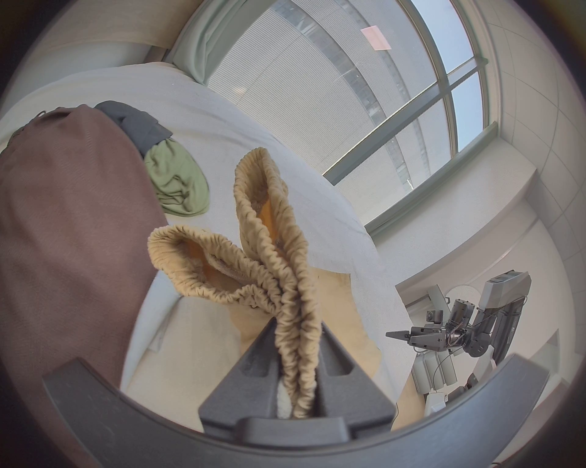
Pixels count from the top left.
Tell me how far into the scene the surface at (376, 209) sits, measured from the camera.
76.6in
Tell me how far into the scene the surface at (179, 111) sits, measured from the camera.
11.8in
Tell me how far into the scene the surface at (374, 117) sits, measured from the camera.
43.3in
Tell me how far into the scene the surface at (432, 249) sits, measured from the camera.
57.6in
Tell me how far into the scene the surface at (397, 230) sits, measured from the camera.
71.2in
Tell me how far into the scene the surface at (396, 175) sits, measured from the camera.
61.7in
